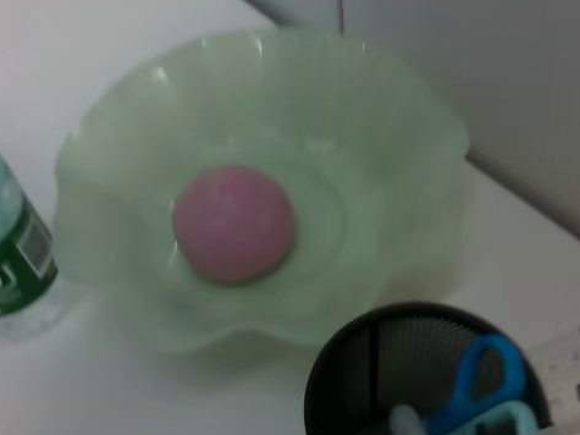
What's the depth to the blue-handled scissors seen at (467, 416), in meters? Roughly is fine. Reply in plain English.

The blue-handled scissors seen at (467, 416) lies at roughly 0.26 meters from the camera.

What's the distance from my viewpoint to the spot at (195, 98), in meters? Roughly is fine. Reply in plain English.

Along the camera's viewing axis, the spot at (195, 98) is 0.45 meters out.

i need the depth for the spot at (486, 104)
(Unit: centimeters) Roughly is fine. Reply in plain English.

Along the camera's viewing axis, the spot at (486, 104) is 41 centimeters out.

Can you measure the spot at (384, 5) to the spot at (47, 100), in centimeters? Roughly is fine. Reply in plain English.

The 3D distance between the spot at (384, 5) and the spot at (47, 100) comes to 24 centimeters.

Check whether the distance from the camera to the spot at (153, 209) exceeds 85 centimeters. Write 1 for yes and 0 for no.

0

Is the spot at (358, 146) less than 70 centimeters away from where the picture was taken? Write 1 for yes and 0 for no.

1

